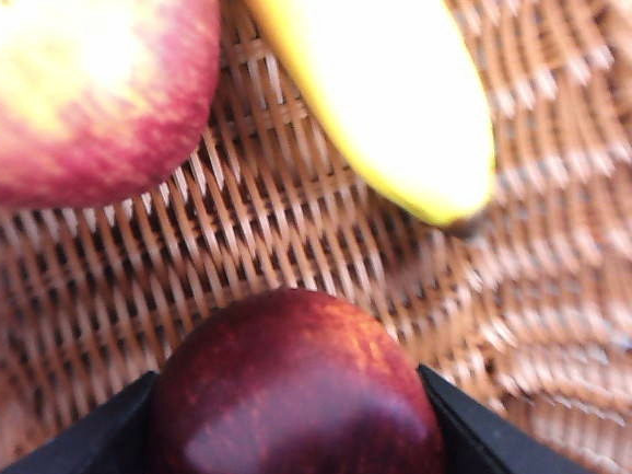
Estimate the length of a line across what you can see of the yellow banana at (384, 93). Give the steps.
Actual size ≈ 3.5 cm
Opposite edges: (325, 129), (465, 44)
Size in the image = √((465 - 325)² + (129 - 44)²) = 164 px
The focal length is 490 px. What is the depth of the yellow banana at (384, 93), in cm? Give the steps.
Depth = focal length · actual size / size in the image = 490 · 3.5 / 164 = 10.5 cm
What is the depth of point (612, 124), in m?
0.106
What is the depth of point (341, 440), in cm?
8.5
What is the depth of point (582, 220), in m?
0.118
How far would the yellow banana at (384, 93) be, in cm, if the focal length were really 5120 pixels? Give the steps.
Depth = focal length · actual size / size in the image = 5120 · 3.5 / 164 = 109.3 cm
